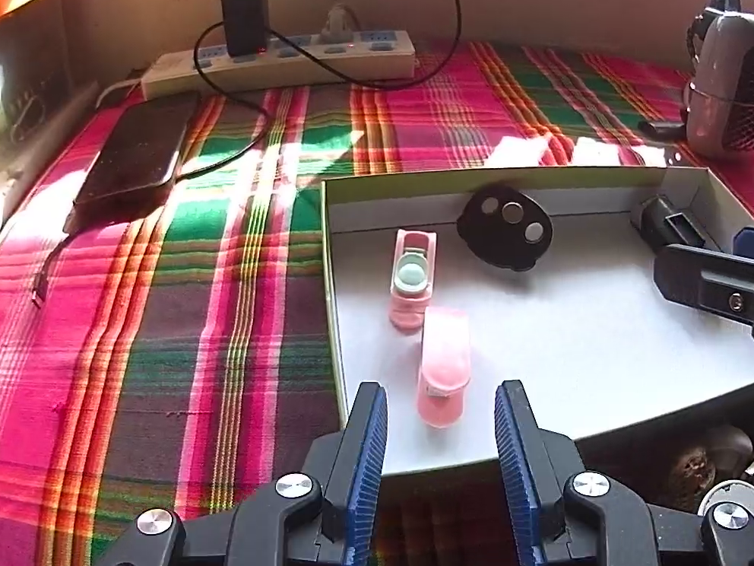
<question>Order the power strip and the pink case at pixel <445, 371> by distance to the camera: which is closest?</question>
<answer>pink case</answer>
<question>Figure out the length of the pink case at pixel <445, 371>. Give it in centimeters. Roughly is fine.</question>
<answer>5</answer>
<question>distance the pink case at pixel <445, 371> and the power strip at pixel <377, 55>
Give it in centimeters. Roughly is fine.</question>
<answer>31</answer>
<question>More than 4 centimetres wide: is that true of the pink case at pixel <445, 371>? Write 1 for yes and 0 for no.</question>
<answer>0</answer>
